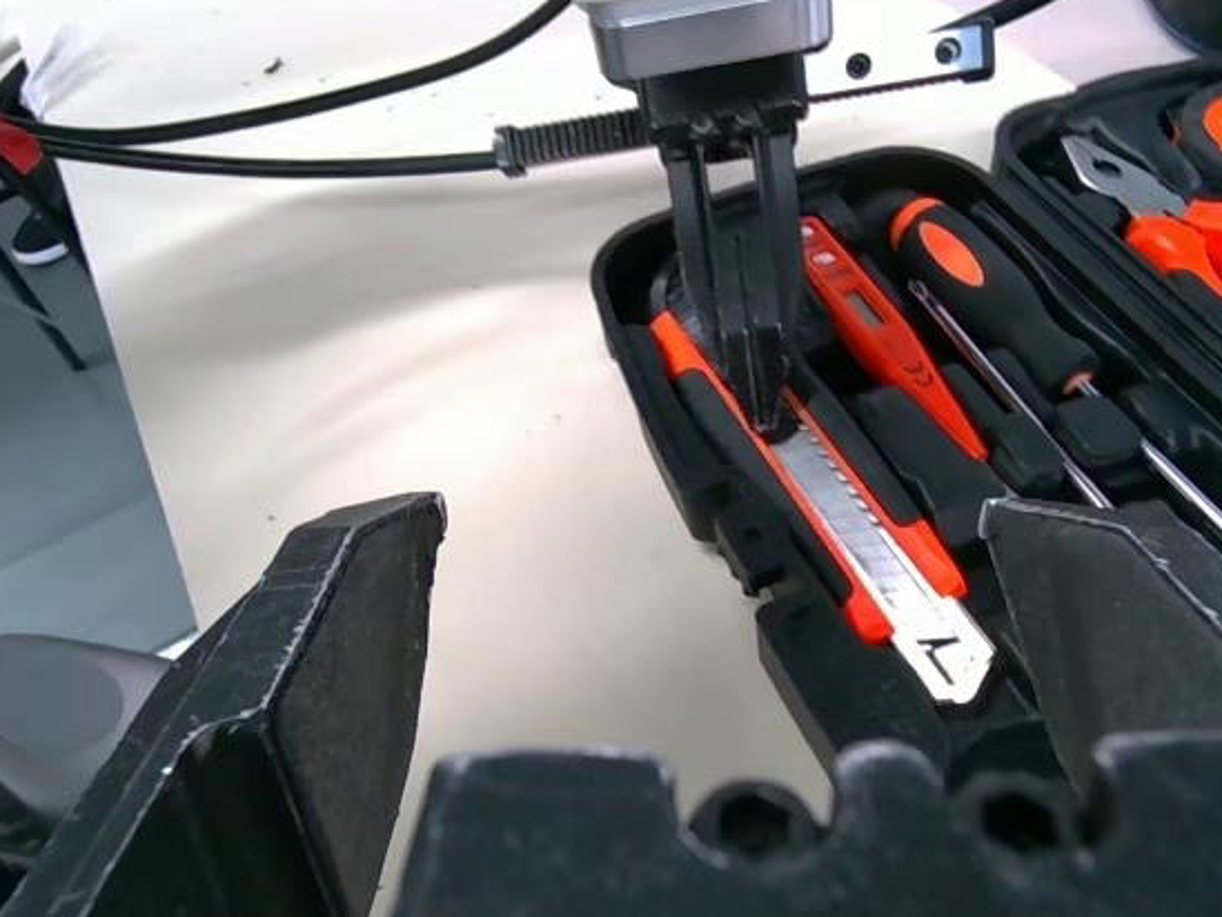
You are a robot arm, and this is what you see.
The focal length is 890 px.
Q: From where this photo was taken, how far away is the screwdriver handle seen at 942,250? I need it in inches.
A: roughly 10.6 in
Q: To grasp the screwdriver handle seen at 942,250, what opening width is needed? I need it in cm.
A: roughly 2.5 cm
